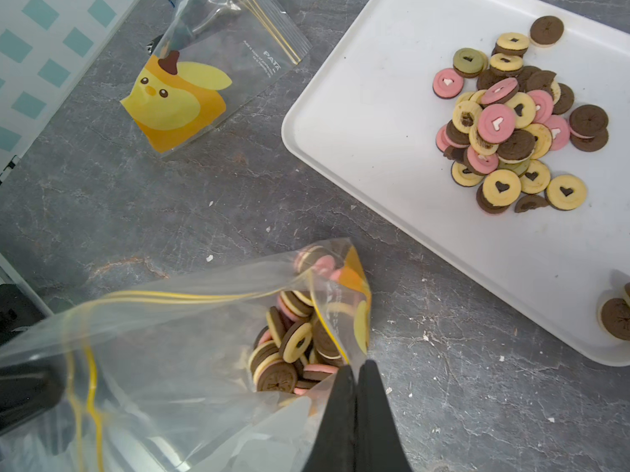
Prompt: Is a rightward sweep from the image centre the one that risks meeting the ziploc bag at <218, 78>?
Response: no

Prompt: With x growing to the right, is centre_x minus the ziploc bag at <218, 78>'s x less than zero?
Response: no

